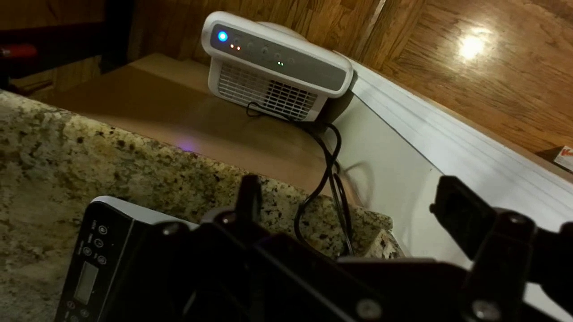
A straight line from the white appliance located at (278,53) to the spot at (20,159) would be 63.2 cm long.
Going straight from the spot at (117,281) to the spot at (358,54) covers 130.1 cm.
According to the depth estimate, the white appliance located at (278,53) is 90.0 cm from the camera.
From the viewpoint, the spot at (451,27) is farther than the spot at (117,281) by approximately 96.1 cm.
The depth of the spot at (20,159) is 46.1 cm.
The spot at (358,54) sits 145.6 cm from the camera.
